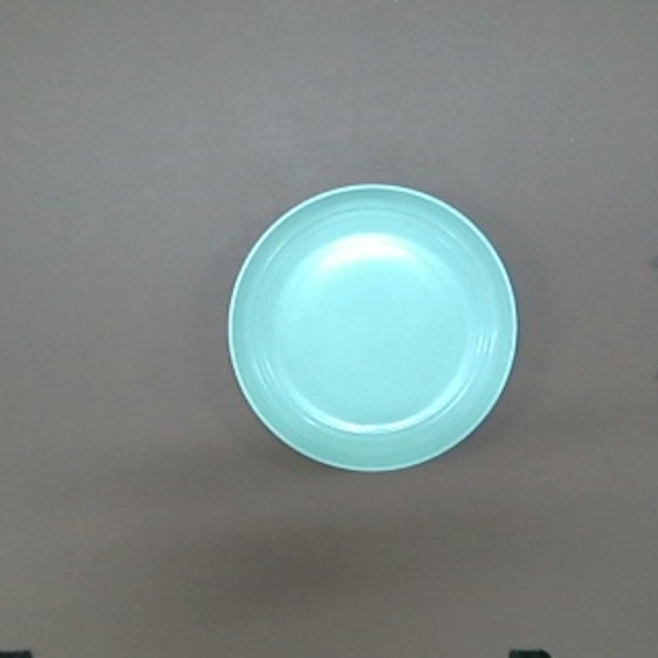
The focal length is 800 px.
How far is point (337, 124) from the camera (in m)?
0.556
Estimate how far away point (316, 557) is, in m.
0.592
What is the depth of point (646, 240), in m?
0.565
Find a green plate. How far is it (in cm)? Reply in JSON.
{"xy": [374, 326], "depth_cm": 56.6}
